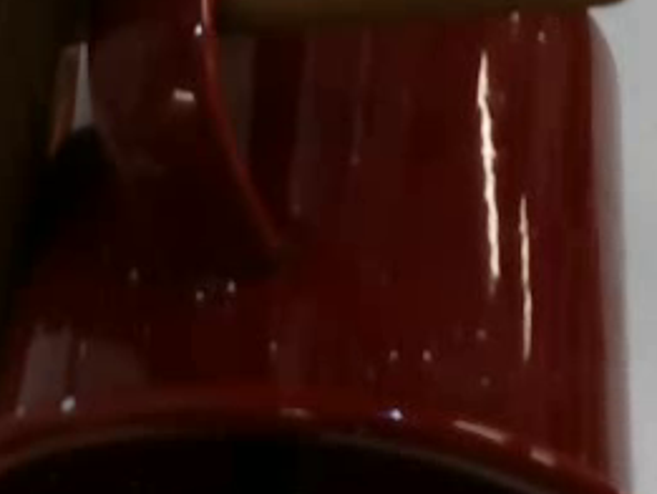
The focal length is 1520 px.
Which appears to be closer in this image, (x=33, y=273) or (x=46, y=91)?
(x=46, y=91)

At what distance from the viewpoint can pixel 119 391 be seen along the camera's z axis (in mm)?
173

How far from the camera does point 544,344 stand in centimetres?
18.3

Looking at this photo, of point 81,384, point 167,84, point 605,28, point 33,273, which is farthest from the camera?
point 605,28

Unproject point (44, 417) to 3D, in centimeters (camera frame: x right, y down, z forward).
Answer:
(-3.2, 1.9, 17.7)

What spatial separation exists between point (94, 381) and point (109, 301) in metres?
0.01

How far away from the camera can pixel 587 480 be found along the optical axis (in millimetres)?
177

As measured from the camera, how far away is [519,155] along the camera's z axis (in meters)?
0.19

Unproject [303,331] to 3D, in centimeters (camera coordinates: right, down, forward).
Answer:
(-0.3, 1.0, 17.3)

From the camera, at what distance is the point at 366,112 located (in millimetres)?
188

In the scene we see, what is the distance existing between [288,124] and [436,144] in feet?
0.06

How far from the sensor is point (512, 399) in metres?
0.18

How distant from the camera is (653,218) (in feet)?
1.14

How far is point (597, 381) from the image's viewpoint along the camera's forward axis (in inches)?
7.42

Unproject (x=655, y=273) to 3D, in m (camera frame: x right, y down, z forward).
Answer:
(0.073, 0.006, 0.342)

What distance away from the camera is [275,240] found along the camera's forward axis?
17.6 cm

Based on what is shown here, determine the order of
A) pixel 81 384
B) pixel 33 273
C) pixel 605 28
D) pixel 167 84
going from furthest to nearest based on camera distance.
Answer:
1. pixel 605 28
2. pixel 33 273
3. pixel 81 384
4. pixel 167 84

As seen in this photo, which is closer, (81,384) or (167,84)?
(167,84)

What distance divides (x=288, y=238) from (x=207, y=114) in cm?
2.6

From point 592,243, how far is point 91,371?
68 millimetres

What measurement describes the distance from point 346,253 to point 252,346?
0.64 inches

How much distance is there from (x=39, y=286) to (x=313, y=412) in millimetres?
44
